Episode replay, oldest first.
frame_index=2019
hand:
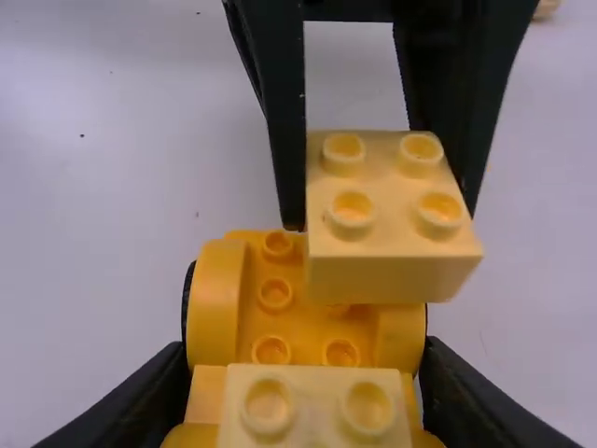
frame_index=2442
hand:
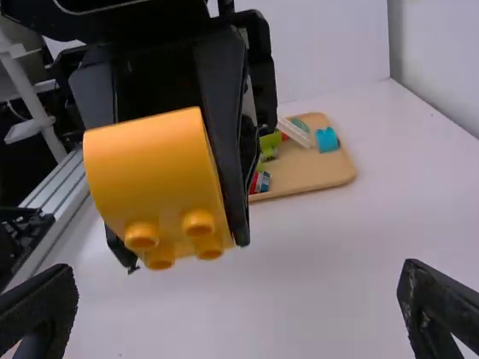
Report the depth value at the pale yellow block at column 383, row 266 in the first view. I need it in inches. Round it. 3 inches
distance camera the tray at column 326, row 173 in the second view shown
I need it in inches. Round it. 21 inches
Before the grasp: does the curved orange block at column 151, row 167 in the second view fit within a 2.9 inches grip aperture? yes
